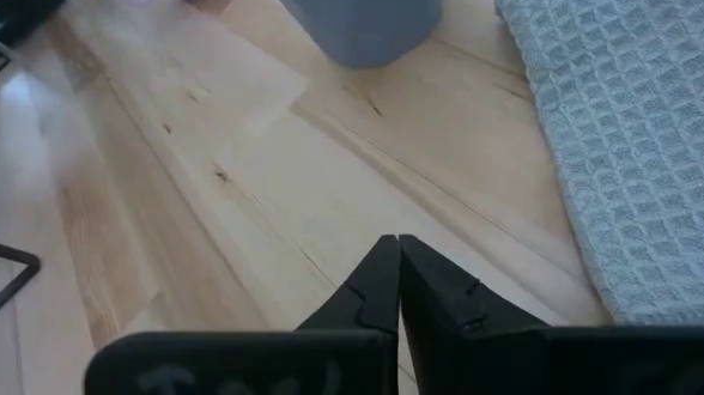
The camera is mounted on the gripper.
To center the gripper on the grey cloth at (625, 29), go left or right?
right
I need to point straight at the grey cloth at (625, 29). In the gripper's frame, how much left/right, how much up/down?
0.084 m to the right, 0.058 m up
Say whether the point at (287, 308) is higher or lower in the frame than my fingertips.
lower
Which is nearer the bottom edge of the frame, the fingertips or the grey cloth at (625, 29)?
the fingertips
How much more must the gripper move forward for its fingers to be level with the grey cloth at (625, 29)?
0.050 m
